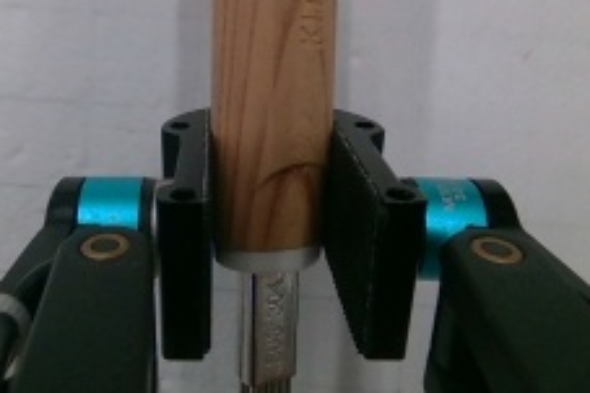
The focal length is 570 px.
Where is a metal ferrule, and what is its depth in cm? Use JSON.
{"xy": [269, 290], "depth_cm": 9.0}
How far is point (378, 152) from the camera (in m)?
0.084
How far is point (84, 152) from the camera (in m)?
0.129
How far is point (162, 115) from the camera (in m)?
0.128
